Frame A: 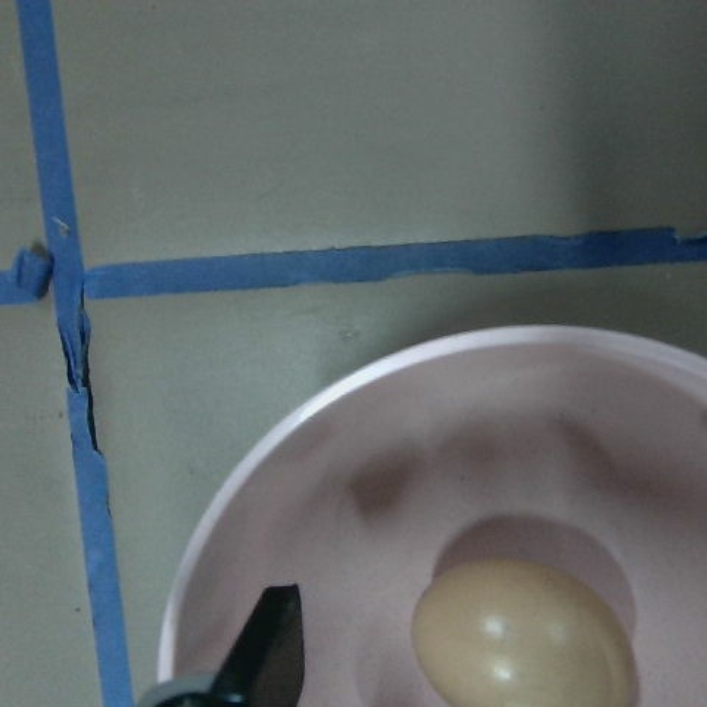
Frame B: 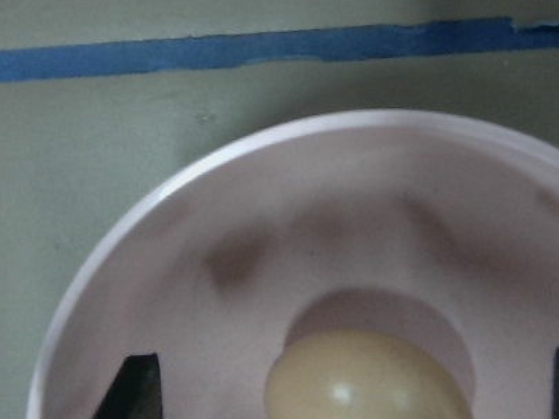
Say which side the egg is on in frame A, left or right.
Right
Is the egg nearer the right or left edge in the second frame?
Right
